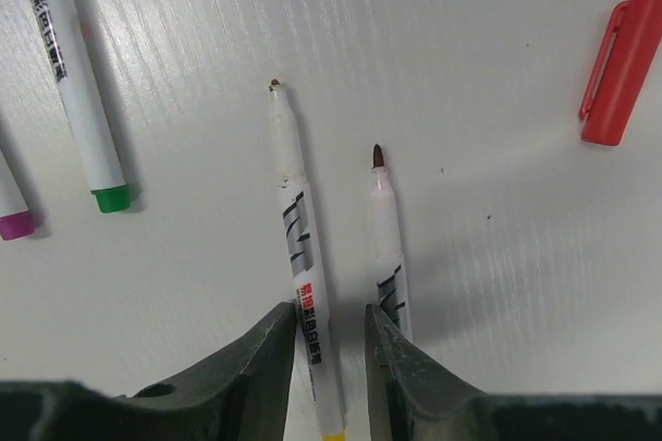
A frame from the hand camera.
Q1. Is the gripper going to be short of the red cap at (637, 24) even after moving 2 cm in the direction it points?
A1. Yep.

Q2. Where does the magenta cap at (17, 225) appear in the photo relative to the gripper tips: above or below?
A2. Above.

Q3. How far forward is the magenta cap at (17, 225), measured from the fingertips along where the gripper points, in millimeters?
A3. 12 mm.

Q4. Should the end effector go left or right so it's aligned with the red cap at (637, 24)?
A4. Right.

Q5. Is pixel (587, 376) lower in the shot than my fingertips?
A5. Yep.

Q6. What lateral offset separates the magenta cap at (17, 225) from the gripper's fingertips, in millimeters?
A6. Left 106 mm.

